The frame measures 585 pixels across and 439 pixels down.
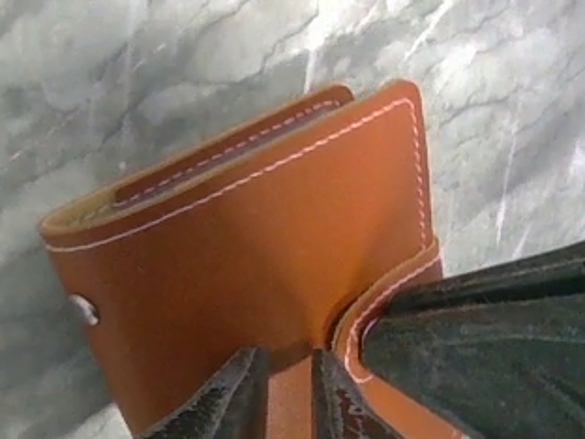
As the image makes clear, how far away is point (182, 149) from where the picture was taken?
0.144 meters

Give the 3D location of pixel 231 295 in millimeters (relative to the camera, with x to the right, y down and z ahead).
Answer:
(-11, 15, 139)

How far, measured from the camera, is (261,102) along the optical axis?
152 mm

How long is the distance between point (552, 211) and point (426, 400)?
0.338 ft

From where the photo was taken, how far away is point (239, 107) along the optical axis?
0.489ft

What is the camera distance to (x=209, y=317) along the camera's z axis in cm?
13.8

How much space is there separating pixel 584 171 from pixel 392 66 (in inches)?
3.73

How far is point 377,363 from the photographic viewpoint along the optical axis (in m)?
0.154

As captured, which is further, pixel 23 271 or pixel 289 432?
pixel 289 432

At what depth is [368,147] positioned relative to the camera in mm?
146

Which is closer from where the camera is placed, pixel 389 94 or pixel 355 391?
pixel 355 391

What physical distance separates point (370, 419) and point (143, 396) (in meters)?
0.053

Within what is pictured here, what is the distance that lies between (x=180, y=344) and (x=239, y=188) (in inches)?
1.23

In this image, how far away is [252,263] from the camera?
140 mm

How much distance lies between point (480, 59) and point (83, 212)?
0.360 ft

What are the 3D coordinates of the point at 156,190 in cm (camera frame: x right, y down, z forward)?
(-2.5, -0.5, 13.6)

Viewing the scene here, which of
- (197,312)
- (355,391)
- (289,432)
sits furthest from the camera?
(289,432)

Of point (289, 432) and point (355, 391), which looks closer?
point (355, 391)

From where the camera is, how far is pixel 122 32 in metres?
0.131

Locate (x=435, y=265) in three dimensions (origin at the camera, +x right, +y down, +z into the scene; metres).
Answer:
(0.033, 0.011, 0.168)

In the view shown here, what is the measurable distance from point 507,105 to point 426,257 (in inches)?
2.34

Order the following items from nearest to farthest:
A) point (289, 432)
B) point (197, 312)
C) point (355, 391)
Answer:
point (355, 391)
point (197, 312)
point (289, 432)

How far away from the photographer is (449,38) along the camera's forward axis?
0.590 feet
